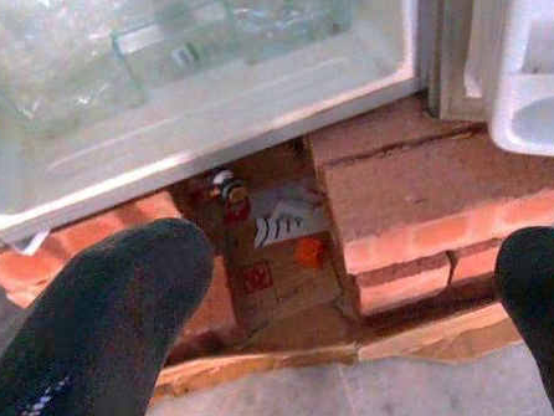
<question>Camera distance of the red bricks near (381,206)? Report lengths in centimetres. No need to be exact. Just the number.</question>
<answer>43</answer>
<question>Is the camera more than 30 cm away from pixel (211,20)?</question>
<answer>Yes.</answer>
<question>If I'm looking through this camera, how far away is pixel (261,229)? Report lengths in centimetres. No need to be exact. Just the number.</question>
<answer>67</answer>
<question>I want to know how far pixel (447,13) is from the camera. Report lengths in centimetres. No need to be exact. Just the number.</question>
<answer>35</answer>
